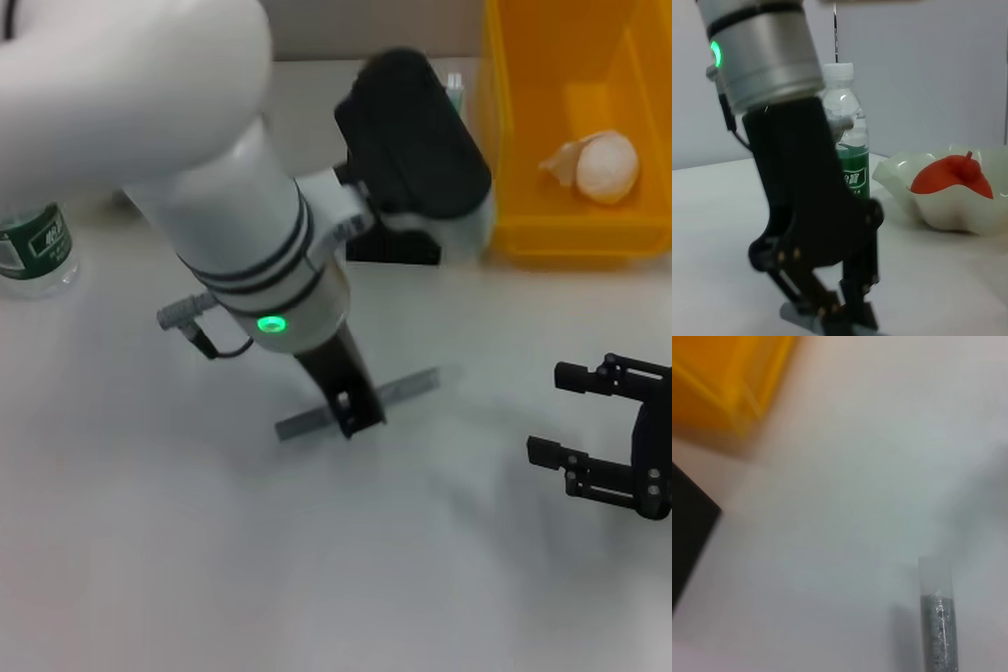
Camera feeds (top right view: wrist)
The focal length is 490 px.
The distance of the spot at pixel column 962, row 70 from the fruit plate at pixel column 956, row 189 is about 28.4 centimetres.
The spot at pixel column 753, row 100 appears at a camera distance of 24.0 centimetres.
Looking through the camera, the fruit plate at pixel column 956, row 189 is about 45.9 centimetres away.
